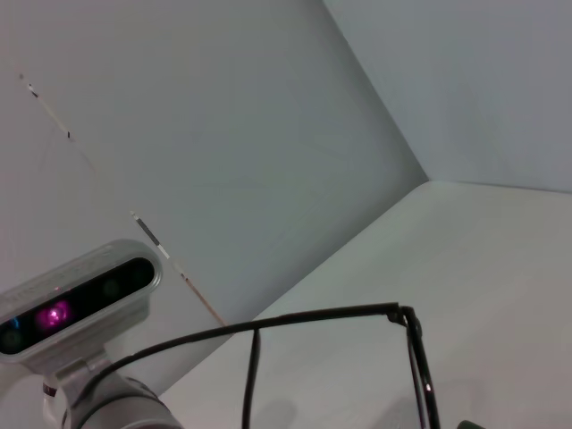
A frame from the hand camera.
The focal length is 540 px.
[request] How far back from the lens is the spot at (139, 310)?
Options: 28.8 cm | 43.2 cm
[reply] 28.8 cm
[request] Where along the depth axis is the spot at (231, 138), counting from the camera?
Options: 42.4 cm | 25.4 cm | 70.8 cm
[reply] 70.8 cm
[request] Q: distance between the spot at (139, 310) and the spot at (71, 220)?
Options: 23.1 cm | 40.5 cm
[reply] 40.5 cm
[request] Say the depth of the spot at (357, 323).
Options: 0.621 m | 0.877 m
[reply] 0.621 m
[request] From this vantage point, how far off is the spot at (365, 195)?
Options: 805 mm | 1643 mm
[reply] 805 mm
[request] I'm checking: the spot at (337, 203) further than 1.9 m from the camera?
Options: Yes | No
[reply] No
